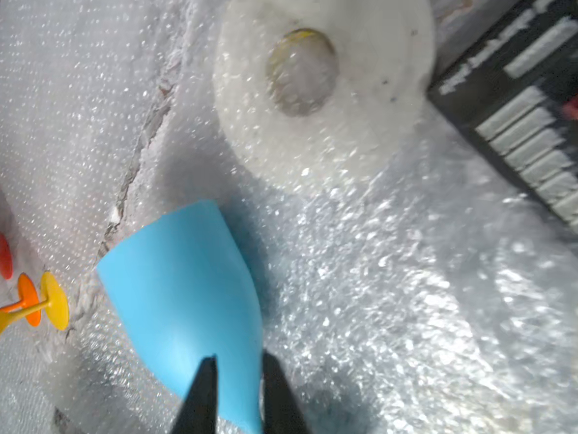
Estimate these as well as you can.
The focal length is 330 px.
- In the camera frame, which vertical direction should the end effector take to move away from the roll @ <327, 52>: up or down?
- Down
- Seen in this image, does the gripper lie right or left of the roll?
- Left
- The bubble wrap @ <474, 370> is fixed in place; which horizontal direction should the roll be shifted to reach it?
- Right
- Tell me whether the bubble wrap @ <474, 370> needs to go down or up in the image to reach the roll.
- Up
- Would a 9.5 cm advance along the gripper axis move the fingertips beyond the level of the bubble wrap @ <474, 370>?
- Yes
